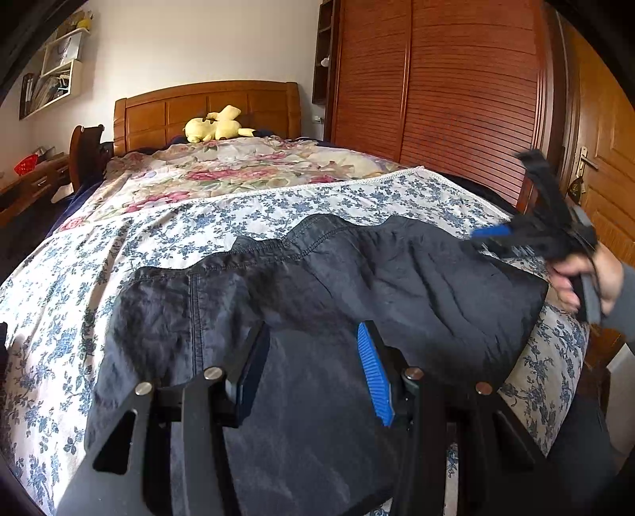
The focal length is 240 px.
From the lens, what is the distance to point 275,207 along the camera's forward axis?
54.6cm

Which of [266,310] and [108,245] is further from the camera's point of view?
[108,245]

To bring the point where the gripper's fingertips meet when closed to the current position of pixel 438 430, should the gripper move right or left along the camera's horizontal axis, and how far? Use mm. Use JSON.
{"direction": "right", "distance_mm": 34}

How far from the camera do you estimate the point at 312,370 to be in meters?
0.171

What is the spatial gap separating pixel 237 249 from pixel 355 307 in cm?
19.0

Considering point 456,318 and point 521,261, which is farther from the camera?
point 521,261

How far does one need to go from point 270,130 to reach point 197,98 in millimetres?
626

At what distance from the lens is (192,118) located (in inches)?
52.28

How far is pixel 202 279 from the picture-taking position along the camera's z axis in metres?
0.245

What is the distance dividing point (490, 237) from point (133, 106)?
201.3 centimetres

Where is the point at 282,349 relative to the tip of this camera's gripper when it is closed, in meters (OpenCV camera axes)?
(-0.026, 0.033, 0.052)

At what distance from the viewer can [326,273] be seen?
10.76 inches

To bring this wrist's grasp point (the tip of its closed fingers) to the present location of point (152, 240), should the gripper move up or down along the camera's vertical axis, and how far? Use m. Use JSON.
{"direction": "up", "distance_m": 0.080}

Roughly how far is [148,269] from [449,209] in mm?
686

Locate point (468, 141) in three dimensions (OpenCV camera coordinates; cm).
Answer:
(61.2, -48.9, 74.0)

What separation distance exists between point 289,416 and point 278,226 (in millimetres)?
374

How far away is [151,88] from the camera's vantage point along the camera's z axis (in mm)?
1108

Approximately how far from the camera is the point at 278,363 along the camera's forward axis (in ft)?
0.566

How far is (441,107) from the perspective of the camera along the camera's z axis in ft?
2.587

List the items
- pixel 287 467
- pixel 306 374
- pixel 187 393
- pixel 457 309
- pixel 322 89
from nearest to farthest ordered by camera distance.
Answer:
pixel 187 393 < pixel 287 467 < pixel 306 374 < pixel 457 309 < pixel 322 89

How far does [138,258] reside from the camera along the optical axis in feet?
1.118

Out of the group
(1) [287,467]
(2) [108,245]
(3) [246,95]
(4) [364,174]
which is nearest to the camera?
(1) [287,467]

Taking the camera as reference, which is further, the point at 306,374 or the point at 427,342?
the point at 427,342

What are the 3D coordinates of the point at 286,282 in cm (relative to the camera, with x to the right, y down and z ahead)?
(-3.2, 2.1, 26.2)

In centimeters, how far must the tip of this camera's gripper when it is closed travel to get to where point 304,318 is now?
8.6

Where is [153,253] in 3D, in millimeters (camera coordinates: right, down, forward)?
(-285, -17, 360)

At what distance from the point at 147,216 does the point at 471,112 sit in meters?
1.153
